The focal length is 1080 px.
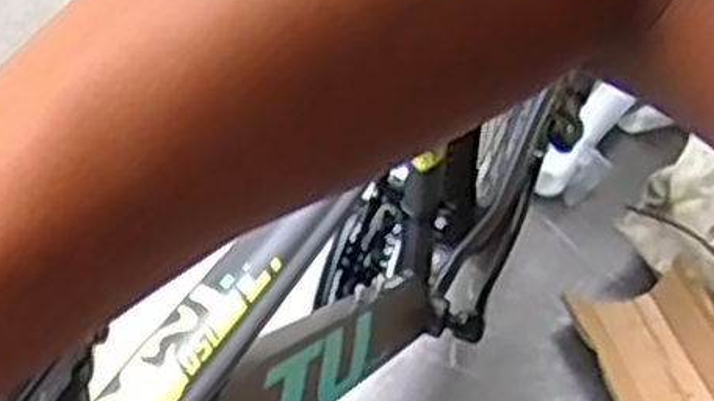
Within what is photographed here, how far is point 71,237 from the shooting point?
197mm

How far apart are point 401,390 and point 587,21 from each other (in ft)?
3.235

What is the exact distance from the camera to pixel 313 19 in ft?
0.680

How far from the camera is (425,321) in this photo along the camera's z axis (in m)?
1.034

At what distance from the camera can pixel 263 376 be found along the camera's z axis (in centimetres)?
59.6

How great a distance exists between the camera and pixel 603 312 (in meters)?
1.261

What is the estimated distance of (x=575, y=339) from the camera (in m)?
1.248

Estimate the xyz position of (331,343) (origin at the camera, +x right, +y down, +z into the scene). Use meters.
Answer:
(-0.018, 0.095, 0.721)

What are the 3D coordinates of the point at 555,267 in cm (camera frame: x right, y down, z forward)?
(23.7, 8.0, 134.5)

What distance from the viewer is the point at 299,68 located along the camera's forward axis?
8.28 inches

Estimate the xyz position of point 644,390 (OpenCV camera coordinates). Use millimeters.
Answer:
(302, 202, 1192)

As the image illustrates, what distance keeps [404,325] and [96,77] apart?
84.4cm

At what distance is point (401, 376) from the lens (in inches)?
47.50

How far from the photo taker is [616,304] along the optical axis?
1.271 meters
